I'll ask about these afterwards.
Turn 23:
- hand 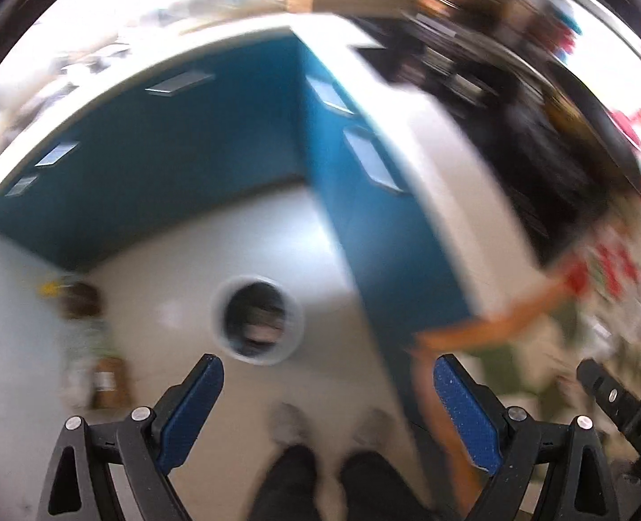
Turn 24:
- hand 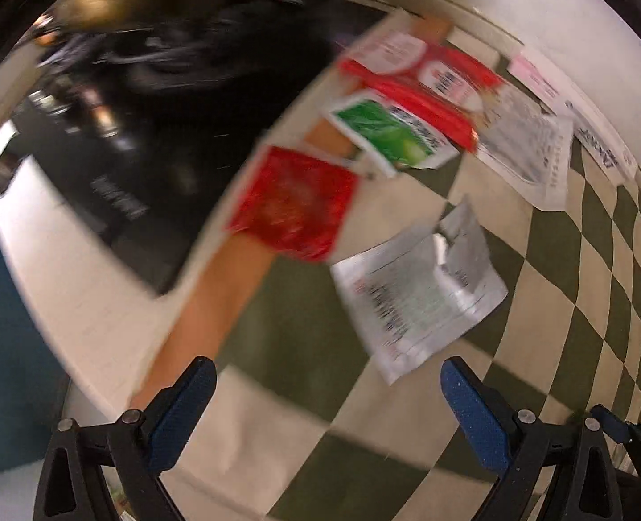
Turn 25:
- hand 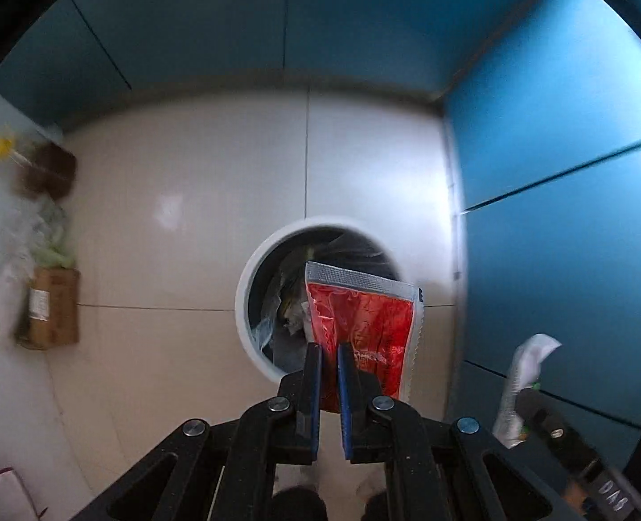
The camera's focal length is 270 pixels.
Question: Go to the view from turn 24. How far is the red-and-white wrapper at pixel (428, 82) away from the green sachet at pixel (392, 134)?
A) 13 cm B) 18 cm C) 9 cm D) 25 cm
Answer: C) 9 cm

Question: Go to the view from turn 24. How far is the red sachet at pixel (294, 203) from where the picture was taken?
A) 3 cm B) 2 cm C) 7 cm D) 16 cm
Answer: D) 16 cm

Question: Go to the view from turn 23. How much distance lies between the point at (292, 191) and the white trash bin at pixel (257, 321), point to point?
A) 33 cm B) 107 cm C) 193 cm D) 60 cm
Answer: D) 60 cm

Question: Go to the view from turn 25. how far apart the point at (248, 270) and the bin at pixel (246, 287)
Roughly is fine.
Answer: 2 cm

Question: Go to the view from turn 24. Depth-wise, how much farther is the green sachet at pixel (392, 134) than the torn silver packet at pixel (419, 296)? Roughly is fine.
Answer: 3 cm

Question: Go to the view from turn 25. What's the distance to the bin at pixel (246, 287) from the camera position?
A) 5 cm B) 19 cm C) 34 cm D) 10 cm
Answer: C) 34 cm

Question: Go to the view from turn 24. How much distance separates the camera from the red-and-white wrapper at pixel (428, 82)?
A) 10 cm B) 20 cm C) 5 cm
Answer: B) 20 cm

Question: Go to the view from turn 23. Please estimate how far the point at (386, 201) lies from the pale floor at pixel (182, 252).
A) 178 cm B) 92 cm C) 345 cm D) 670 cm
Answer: B) 92 cm

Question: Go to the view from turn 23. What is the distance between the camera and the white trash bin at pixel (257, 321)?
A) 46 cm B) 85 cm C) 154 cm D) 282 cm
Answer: B) 85 cm

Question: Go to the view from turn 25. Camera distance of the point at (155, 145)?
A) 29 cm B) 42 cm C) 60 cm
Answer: C) 60 cm

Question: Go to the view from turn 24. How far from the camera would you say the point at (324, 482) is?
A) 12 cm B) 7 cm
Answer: A) 12 cm

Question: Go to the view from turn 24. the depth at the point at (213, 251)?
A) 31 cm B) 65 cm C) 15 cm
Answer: C) 15 cm

